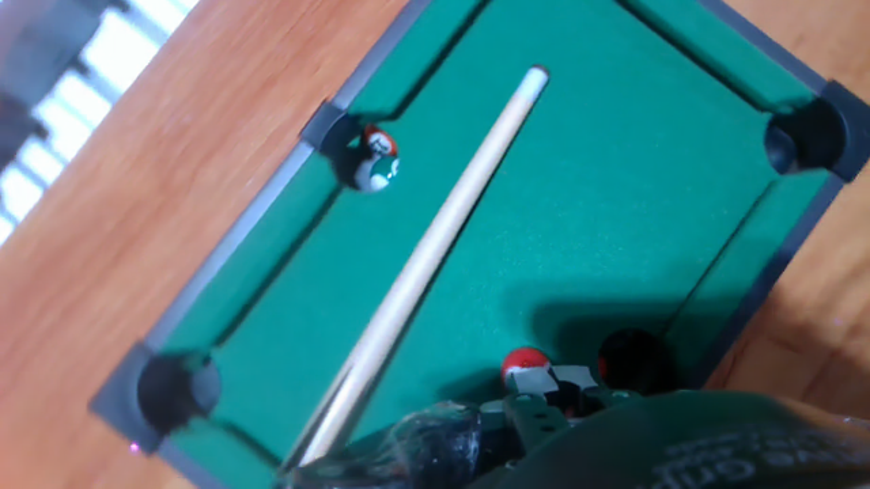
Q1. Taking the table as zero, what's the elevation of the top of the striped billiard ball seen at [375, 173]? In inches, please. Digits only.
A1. 1.7

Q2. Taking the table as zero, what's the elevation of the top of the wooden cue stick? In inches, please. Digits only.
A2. 3.3

